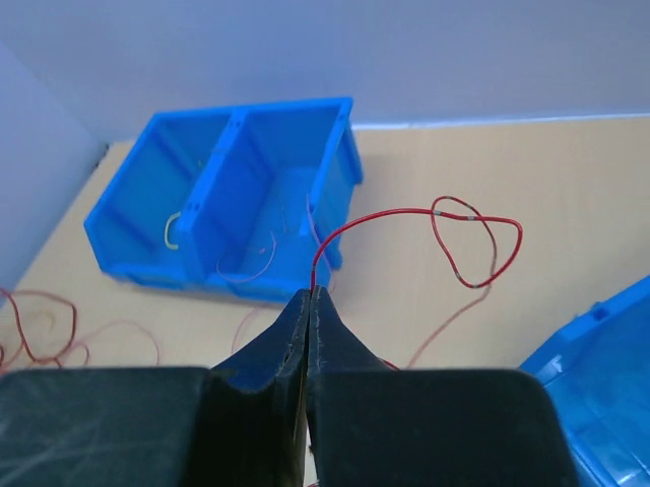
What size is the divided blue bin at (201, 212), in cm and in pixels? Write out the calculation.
True size ≈ 33.1 cm
Edge pixels: (87, 218), (351, 196)
Apparent size = √((351 - 87)² + (218 - 196)²) = 265 px
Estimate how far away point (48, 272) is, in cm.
63.3
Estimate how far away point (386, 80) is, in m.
0.542
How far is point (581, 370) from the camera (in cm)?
34.9
